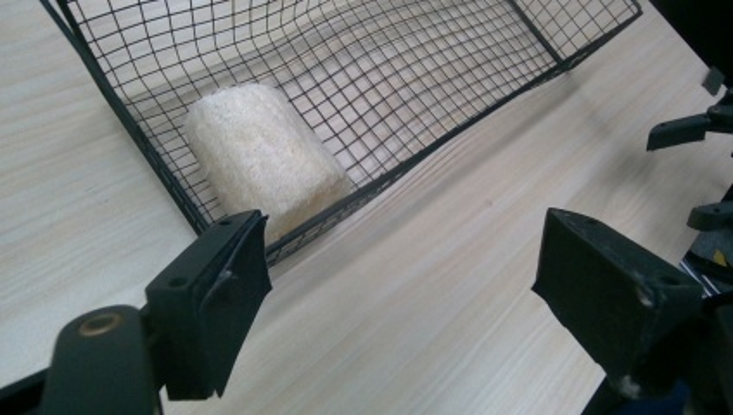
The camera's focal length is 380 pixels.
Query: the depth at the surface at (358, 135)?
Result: approximately 10.7 inches
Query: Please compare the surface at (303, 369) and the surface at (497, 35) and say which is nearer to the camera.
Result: the surface at (303, 369)
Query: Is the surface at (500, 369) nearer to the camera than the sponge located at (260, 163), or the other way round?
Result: the sponge located at (260, 163)
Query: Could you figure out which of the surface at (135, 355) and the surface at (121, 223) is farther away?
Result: the surface at (121, 223)
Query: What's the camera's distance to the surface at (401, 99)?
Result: approximately 11.6 inches
